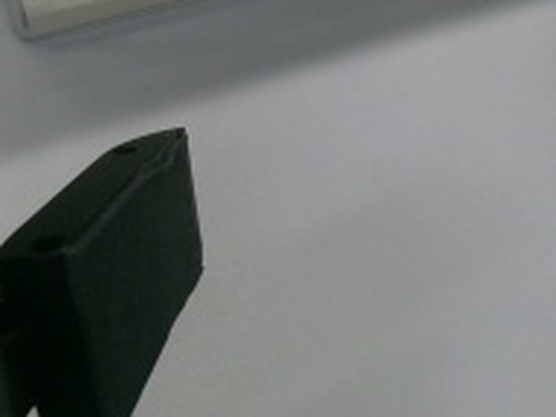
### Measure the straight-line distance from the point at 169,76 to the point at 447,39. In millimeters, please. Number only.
114

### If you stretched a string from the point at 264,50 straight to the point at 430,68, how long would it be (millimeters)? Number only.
66

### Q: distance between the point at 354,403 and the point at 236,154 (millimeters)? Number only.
93

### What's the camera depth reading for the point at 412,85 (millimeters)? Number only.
243

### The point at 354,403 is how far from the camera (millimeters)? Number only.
186

